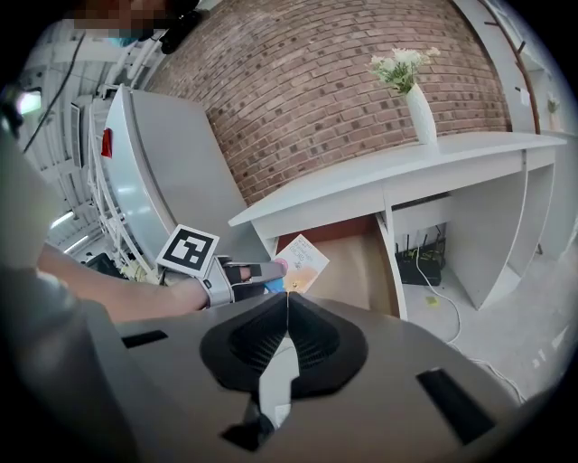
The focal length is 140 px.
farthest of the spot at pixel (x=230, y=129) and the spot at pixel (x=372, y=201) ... The spot at pixel (x=230, y=129)
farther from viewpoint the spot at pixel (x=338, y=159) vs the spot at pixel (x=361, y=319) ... The spot at pixel (x=338, y=159)
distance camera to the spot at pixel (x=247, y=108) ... 64.7 centimetres
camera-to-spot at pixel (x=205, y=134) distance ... 64.6 centimetres
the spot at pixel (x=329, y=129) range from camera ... 61.7 centimetres
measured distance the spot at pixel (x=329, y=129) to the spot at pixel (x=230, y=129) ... 61.3 centimetres
